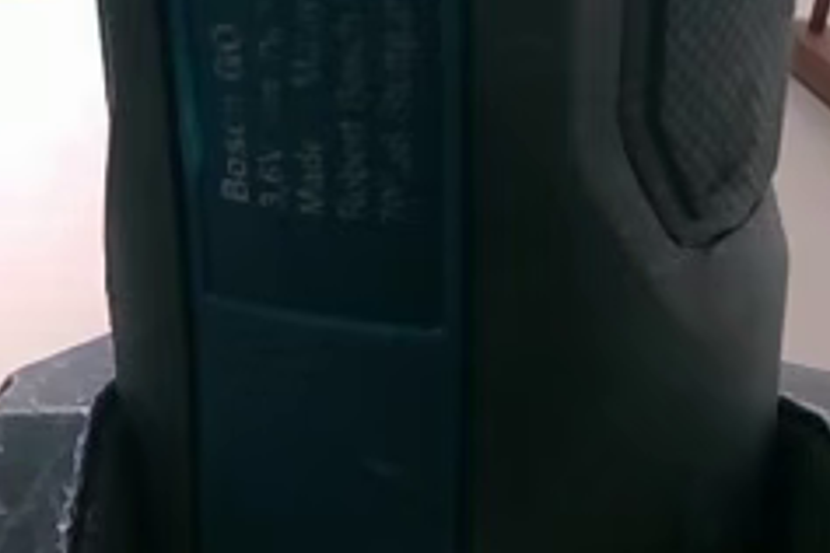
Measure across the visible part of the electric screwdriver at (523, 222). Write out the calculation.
Real size ≈ 3.4 cm
Endpoints: (110, 222), (775, 222)
Size in pixels = 775 − 110 = 665 px
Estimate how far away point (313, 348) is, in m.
0.067
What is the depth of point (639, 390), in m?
0.067
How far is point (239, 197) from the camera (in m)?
0.066
